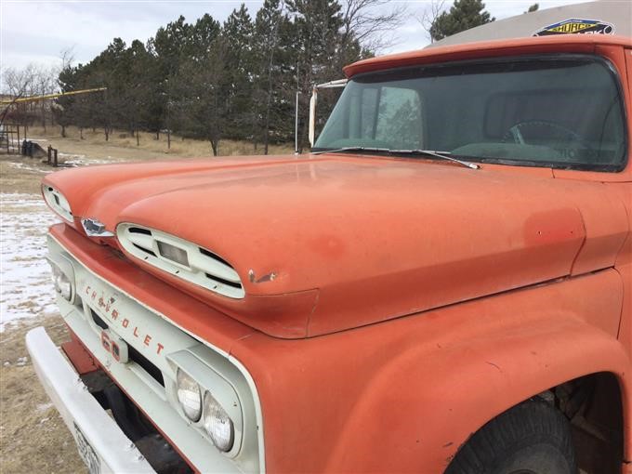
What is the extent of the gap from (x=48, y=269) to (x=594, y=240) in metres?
5.86

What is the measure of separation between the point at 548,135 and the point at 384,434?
1.51m

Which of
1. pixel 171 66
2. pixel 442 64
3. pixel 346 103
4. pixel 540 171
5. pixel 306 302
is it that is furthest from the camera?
pixel 171 66

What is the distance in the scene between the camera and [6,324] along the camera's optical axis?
4371 mm

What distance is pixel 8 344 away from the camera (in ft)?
13.3

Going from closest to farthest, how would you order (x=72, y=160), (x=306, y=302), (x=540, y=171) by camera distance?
(x=306, y=302) → (x=540, y=171) → (x=72, y=160)

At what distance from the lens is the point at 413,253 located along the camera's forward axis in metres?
1.31

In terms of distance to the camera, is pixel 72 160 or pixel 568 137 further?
pixel 72 160

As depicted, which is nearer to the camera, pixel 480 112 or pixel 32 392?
pixel 480 112

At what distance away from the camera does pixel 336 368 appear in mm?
1205

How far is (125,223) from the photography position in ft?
5.35

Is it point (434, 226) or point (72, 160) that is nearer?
point (434, 226)

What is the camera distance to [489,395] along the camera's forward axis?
130 centimetres

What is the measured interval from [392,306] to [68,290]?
171 cm

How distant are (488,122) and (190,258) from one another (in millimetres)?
1552

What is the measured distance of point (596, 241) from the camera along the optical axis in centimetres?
171

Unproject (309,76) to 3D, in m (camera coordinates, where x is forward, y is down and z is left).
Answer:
(20.78, -6.72, 0.25)

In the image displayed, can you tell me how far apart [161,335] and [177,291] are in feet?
0.47

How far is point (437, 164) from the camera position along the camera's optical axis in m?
2.24

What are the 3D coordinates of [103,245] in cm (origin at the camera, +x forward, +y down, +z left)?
(212, 4, 91)

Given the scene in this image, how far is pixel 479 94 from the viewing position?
231 cm

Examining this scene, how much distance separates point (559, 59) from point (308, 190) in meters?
1.33

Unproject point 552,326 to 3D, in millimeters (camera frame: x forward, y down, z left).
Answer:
(1556, 281, -742)
